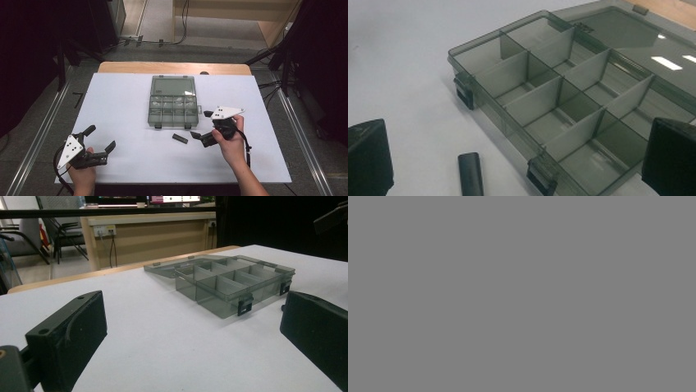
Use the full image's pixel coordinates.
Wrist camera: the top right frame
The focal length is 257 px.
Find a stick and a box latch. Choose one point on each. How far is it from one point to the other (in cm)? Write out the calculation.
Stick: pixel (473, 189), depth ≈ 20.1 cm
Box latch: pixel (542, 177), depth ≈ 18.6 cm
Gap in the image plane ≈ 5.2 cm
Depth gap = 20.1 − 18.6 = 1.5 cm
Straight-line distance = √(gap in the image plane² + depth gap²) = √(5.2² + 1.5²) = 5.4 cm
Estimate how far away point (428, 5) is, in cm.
40.8
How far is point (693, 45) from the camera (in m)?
0.30
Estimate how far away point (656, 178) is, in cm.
8.3
